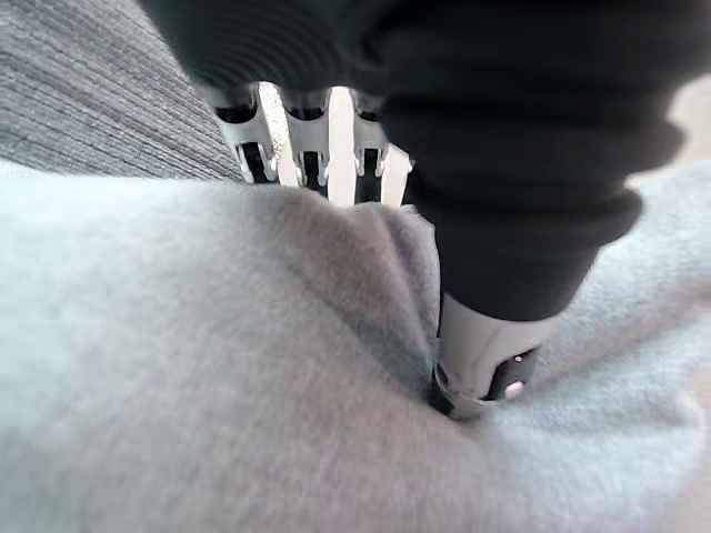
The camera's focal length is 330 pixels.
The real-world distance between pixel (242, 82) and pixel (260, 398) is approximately 8 cm.
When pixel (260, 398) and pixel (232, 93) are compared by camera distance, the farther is pixel (232, 93).
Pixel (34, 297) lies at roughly 8 cm from the camera.
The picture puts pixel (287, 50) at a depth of 7 cm.
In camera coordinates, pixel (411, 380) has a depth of 9 cm.
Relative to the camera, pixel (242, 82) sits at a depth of 9 cm.
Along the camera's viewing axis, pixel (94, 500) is 6 cm out.
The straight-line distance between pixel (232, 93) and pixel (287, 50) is 4 cm.
